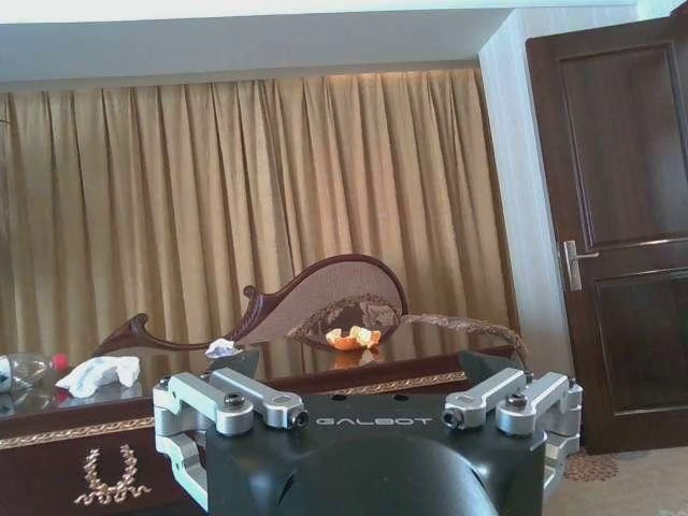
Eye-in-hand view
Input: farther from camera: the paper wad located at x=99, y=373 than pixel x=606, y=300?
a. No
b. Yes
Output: a. No
